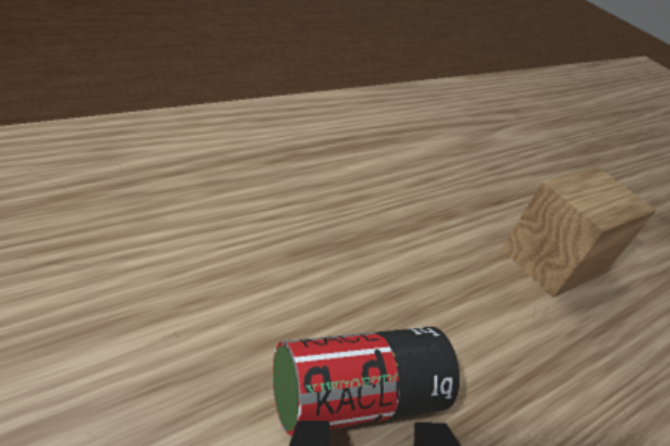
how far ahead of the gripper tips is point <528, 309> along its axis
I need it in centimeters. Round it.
8cm

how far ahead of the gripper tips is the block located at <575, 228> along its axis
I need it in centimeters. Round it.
8cm

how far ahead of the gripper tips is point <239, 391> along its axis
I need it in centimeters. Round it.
2cm

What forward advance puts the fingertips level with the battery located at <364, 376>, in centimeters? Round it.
1cm

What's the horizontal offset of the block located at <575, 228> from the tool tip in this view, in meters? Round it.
0.09m right

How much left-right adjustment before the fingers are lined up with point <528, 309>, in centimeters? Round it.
7cm right

